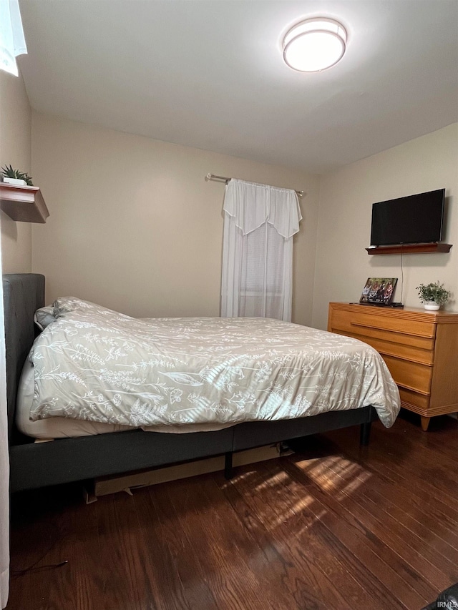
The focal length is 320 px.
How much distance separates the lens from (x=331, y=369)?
1843mm

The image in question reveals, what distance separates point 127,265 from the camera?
3.29 m

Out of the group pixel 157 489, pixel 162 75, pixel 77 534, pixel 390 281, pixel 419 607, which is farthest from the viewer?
pixel 390 281

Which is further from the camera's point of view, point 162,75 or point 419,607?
point 162,75

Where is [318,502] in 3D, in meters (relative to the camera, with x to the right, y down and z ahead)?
(0.45, 0.99, 1.59)

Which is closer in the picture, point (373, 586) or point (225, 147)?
point (373, 586)

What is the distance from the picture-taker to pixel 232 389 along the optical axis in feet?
5.19

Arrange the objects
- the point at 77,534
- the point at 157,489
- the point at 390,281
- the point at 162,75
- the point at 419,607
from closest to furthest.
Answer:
the point at 419,607 < the point at 77,534 < the point at 157,489 < the point at 162,75 < the point at 390,281

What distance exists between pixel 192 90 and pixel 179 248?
1.52 metres

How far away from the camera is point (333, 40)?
1.75m

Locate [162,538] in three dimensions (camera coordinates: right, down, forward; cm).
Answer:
(-28, 99, 134)

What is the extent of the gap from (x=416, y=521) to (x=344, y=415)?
2.01 ft

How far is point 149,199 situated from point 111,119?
30.5 inches

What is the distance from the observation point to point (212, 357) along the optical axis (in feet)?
5.36

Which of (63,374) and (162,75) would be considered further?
(162,75)

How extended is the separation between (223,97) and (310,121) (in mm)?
815

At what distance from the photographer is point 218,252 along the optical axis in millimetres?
3709

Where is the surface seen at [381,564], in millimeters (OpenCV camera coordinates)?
(598, 1017, 1244)

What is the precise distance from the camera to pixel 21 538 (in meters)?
1.31

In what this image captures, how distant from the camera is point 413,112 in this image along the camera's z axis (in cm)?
258

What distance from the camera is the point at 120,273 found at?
326cm

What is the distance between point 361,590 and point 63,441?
127 centimetres

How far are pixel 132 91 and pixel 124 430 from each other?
2446 millimetres
